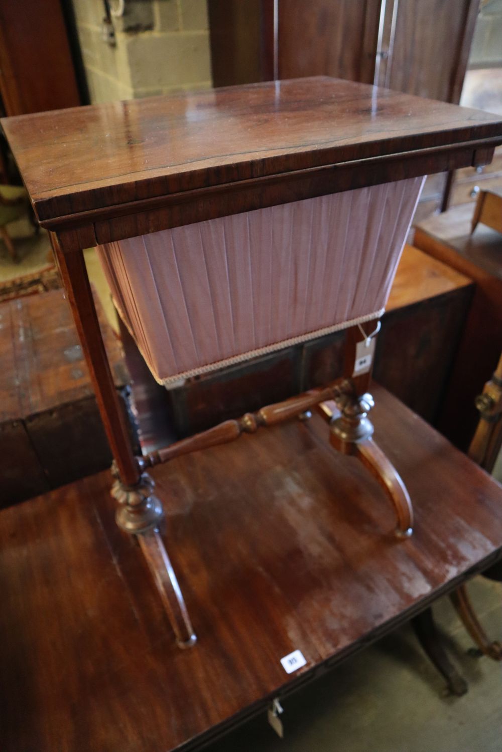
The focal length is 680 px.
| the pink pleated fabric camera distance | 0.83 meters. |
| the turned wood support located at (116, 428) maximum length | 0.61 meters. |
| the turned wood support located at (116, 428) depth from viewpoint | 0.91 meters. |
